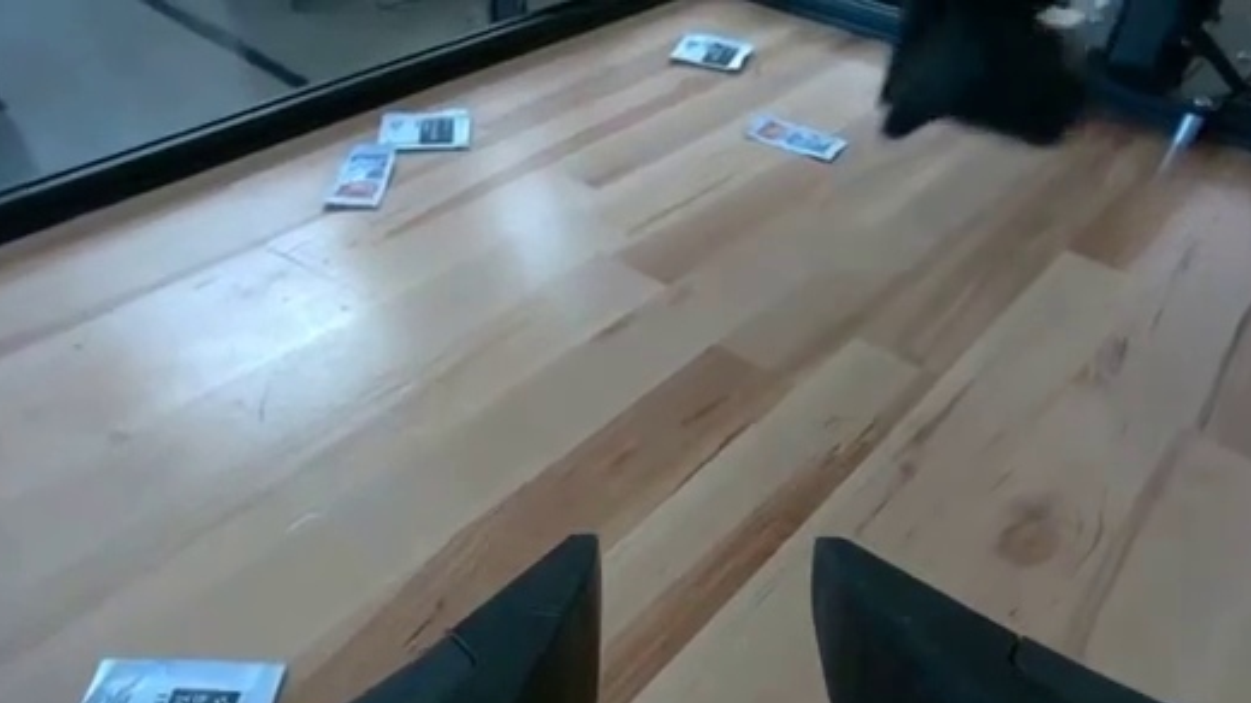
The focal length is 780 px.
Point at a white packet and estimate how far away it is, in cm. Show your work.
Pixel: (152, 696)
Opposite edges: (85, 698), (275, 698)
Apparent size = 275 - 85 = 190 px
True size ≈ 5.6 cm
Distance from the camera = focal length × true size / apparent size = 780 × 5.6 / 190 = 23.0 cm
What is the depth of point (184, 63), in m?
2.636
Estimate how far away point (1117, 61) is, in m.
0.532
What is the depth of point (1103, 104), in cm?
55.2
